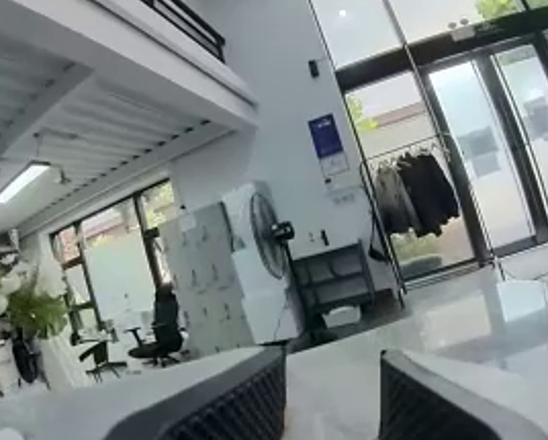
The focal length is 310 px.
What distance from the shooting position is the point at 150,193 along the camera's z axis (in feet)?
15.28

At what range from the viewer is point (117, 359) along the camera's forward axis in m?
4.28

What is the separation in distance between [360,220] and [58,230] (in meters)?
5.57

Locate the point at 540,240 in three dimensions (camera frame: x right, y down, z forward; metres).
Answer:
(2.976, 0.284, 2.706)

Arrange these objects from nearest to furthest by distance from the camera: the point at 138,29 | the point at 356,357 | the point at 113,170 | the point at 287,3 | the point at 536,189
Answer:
the point at 356,357, the point at 138,29, the point at 536,189, the point at 287,3, the point at 113,170

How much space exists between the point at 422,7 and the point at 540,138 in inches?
86.03

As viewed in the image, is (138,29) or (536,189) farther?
(536,189)

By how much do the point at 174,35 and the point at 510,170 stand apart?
365.8 cm

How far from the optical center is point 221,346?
343.6cm

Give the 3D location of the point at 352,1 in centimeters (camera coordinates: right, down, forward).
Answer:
(93.2, -283.9, 335.9)

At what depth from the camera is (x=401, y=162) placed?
113.42 inches

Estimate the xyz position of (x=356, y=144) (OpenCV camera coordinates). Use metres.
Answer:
(0.888, -0.827, 3.209)

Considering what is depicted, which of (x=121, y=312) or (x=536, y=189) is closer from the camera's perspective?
(x=536, y=189)

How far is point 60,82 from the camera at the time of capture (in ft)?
6.88

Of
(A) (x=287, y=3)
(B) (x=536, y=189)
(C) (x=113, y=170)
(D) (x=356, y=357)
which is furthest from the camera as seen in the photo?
(C) (x=113, y=170)

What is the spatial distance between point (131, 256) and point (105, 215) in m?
0.89

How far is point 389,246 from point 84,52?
10.221 ft

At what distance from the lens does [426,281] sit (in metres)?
3.20

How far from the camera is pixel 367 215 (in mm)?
3167

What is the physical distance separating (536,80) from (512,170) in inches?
46.46

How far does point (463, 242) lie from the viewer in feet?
10.10

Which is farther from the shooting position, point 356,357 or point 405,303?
point 405,303

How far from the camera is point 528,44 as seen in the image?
2.60 metres
